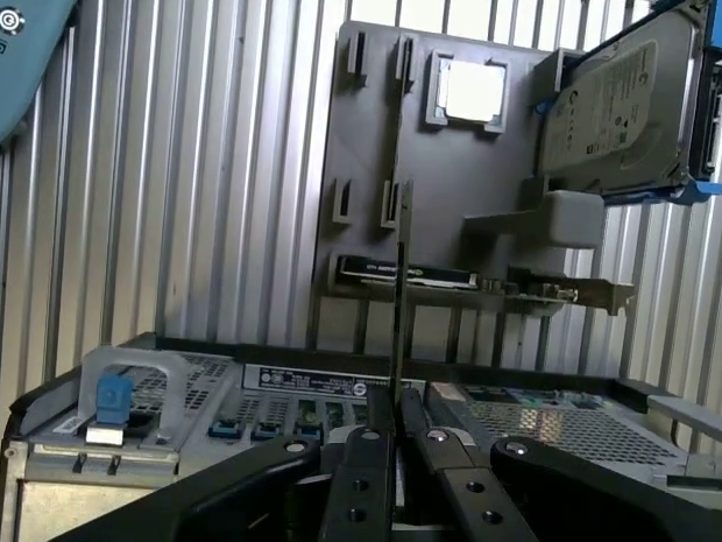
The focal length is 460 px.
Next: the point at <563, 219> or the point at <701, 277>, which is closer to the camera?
point at <563, 219>

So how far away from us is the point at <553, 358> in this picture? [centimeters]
39.9

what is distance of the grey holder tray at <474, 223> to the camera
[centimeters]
35.6

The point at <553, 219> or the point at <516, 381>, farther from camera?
point at <516, 381>

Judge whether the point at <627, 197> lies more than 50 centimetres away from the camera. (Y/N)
N.

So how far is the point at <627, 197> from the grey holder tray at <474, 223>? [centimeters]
11.0

